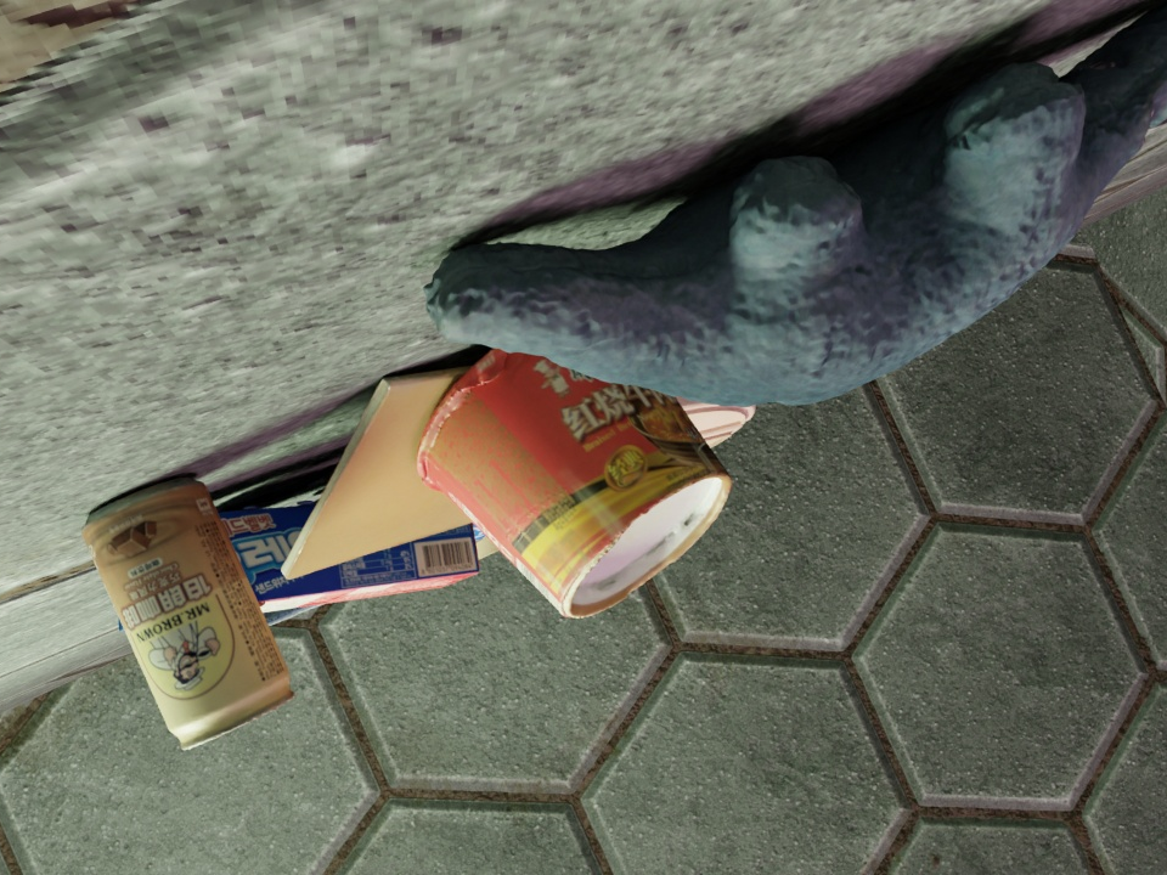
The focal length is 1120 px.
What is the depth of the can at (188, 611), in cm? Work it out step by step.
Edge pixels: (133, 489), (240, 725)
True size ≈ 12.1 cm
Size in the image = √((240 - 133)² + (725 - 489)²) = 259 px
Depth = focal length · true size / size in the image = 1120 · 12.1 / 259 = 52.3 cm
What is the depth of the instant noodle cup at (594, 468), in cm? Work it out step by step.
Edge pixels: (476, 363), (679, 558)
True size ≈ 14.4 cm
Size in the image = √((679 - 476)² + (558 - 363)²) = 281 px
Depth = focal length · true size / size in the image = 1120 · 14.4 / 281 = 57.4 cm
